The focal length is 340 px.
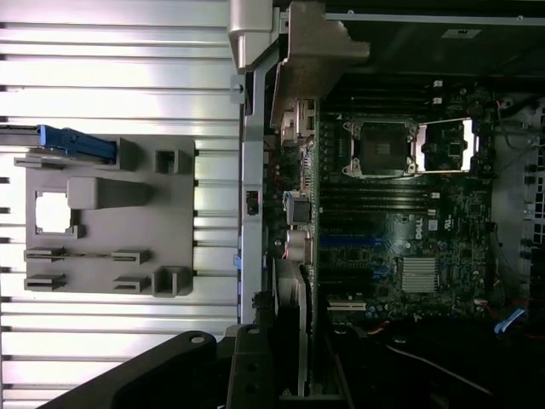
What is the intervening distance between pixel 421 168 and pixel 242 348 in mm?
377

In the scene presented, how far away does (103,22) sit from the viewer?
1.417 feet

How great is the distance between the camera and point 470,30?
29.9 cm

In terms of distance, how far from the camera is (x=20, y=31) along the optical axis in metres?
0.435

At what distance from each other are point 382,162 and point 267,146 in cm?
14.7

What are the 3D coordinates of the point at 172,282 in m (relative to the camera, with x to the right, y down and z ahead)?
(-0.125, 0.093, 0.423)

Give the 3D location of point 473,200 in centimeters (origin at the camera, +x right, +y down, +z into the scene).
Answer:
(25.8, -1.0, 42.5)

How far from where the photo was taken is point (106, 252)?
438mm

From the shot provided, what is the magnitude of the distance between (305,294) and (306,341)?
0.67 inches

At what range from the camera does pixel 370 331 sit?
1.310ft

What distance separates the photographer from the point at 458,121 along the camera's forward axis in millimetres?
417

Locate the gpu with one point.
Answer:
[297, 213]

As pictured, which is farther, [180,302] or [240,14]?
[180,302]

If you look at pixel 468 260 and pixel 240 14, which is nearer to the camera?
pixel 240 14

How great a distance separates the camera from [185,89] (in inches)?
17.13

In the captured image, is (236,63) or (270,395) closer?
(270,395)

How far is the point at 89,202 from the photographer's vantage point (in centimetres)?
29.6

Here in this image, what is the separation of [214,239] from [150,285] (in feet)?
0.338
